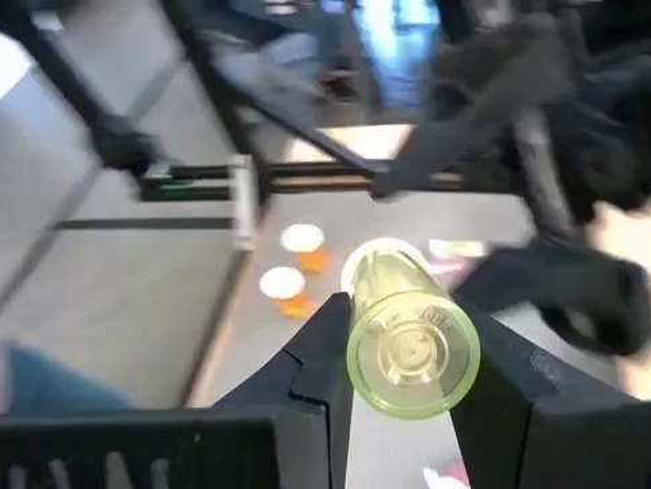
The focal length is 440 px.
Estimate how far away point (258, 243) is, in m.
0.731
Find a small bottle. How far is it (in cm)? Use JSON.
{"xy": [412, 357], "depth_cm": 7.1}
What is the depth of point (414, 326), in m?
0.071
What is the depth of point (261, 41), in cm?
221.7
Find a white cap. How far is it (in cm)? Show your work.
Location: (282, 280)
Opposite edges: (259, 283), (304, 283)
Apparent span = 304 - 259 = 45 px
Actual span ~ 6.1 cm
Distance from the camera = focal length * actual span / apparent span = 440 * 6.1 / 45 = 59.6 cm
